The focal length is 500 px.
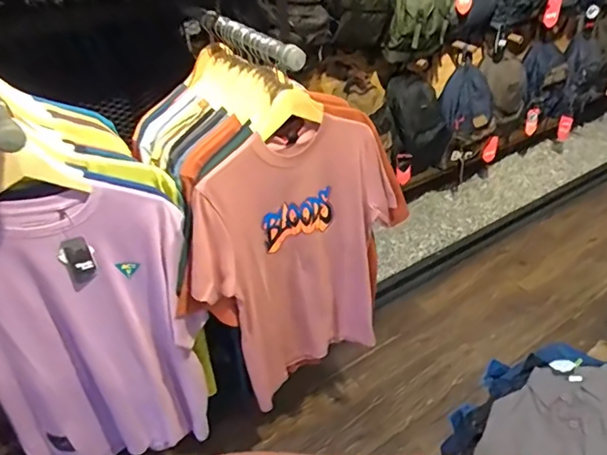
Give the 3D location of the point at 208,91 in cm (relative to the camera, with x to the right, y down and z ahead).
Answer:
(-20.1, -29.2, 110.4)

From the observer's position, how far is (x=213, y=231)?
37.91 inches

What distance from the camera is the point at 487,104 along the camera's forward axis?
2.175m

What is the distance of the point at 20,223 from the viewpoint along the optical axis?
0.927 meters

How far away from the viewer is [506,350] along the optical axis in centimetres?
184.8

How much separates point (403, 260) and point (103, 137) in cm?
139.9

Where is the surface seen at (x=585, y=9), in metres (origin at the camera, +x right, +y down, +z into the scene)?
(1.319, -1.024, 2.240)

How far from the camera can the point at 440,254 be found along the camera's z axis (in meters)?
2.216

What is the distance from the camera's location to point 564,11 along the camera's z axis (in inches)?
84.85

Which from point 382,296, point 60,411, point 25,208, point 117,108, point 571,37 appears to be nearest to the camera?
point 25,208

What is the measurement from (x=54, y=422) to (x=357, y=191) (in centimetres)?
84.4

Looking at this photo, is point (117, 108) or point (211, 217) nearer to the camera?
point (211, 217)

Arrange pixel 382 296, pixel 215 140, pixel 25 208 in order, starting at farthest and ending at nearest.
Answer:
pixel 382 296 → pixel 215 140 → pixel 25 208

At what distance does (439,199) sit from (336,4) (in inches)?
48.75

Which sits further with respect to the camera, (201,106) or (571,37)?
(571,37)

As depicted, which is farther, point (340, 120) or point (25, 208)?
point (340, 120)

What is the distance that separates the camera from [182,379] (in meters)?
1.176

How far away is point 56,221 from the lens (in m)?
0.933

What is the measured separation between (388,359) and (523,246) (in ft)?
3.032

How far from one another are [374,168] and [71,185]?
0.621 meters

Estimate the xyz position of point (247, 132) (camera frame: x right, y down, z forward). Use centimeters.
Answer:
(-10.4, -18.2, 97.9)

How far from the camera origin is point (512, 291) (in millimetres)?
2074

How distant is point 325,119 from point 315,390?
1081 millimetres
